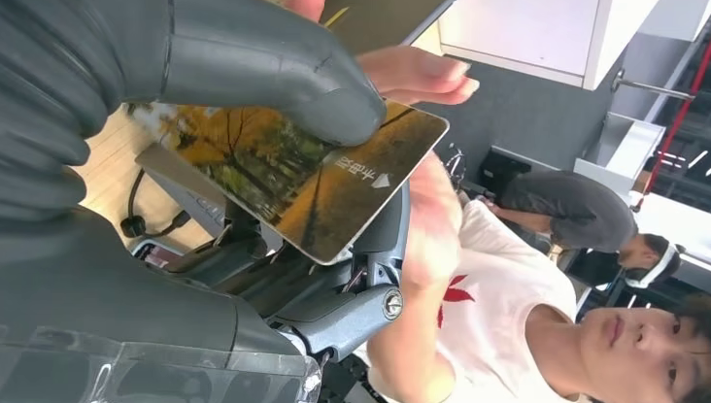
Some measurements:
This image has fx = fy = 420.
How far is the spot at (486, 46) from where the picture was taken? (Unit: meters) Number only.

0.601

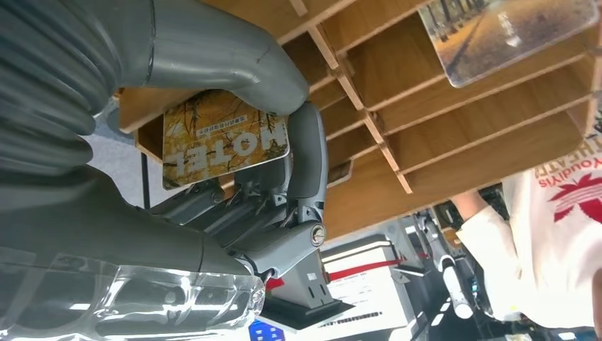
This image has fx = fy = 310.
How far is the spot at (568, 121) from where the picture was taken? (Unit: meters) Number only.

0.173

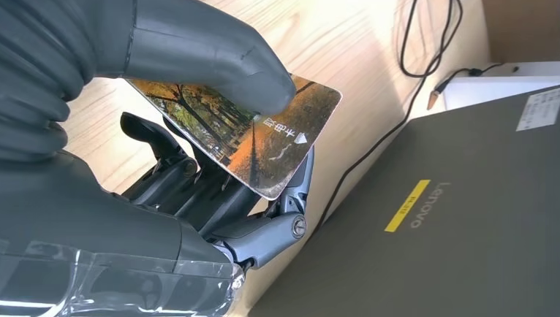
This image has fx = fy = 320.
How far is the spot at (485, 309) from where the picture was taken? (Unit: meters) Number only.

0.179

